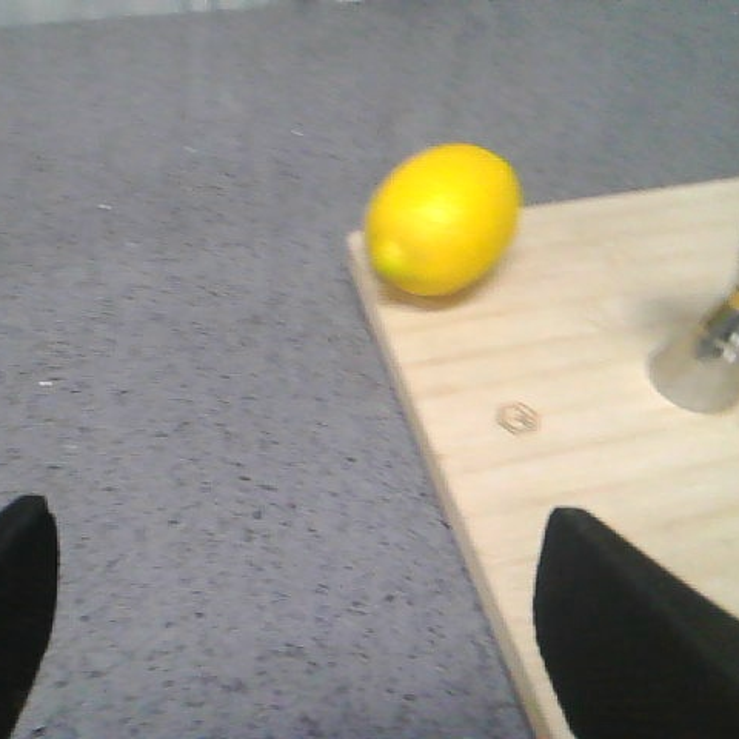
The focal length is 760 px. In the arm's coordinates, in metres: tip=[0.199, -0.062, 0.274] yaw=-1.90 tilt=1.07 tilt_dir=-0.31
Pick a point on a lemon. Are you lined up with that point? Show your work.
Lemon: at (442, 216)
Where the gripper would land if lowered straight down: below the picture
Gap right in the picture ≈ 0.060 m
Gap up in the picture ≈ 0.205 m
Picture right, in the arm's axes = (cos(yaw), sin(yaw)) = (cos(-1.90), sin(-1.90)) = (-0.323, -0.946)
Picture up, in the arm's axes = (-sin(yaw), cos(yaw)) = (0.946, -0.323)
Move = gap right · picture right + gap up · picture up = 0.060 · (-0.323, -0.946) + 0.205 · (0.946, -0.323) = (0.175, -0.123) m
Goal = tip + move = (0.199, -0.062) + (0.175, -0.123) = (0.374, -0.185) m
Distance to move = √(0.175² + (-0.123)²) = 0.214 m
Lined up (within 0.02 m)? 0.214 ≥ 0.02, so no
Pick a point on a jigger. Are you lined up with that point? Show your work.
Jigger: at (698, 370)
Where the gripper would land if lowered straight down: below the picture
Gap right in the picture ≈ 0.166 m
Gap up in the picture ≈ 0.151 m
Picture right, in the arm's axes = (cos(yaw), sin(yaw)) = (cos(-1.90), sin(-1.90)) = (-0.323, -0.946)
Picture up, in the arm's axes = (-sin(yaw), cos(yaw)) = (0.946, -0.323)
Move = gap right · picture right + gap up · picture up = 0.166 · (-0.323, -0.946) + 0.151 · (0.946, -0.323) = (0.089, -0.206) m
Goal = tip + move = (0.199, -0.062) + (0.089, -0.206) = (0.288, -0.268) m
Distance to move = √(0.089² + (-0.206)²) = 0.224 m
Lined up (within 0.02 m)? 0.224 ≥ 0.02, so no
